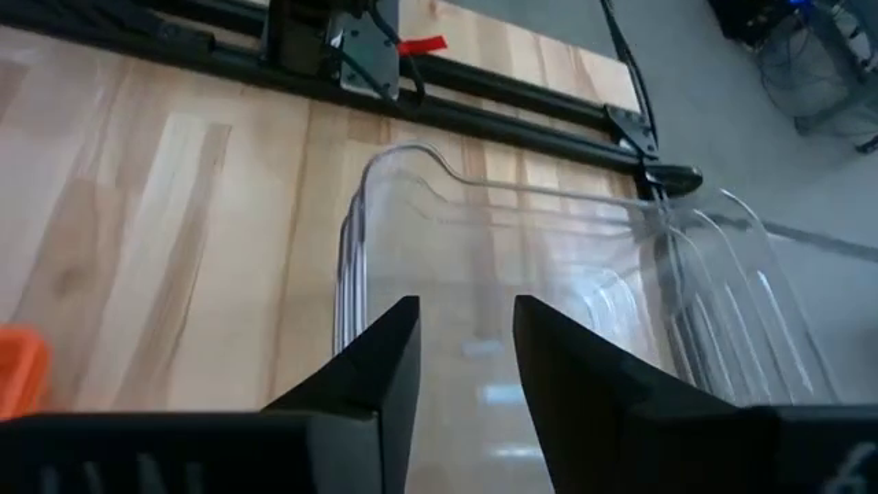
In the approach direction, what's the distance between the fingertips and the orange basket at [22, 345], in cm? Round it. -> 7 centimeters
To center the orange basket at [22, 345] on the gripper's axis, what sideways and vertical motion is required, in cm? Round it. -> 19 centimeters to the left, 5 centimeters down
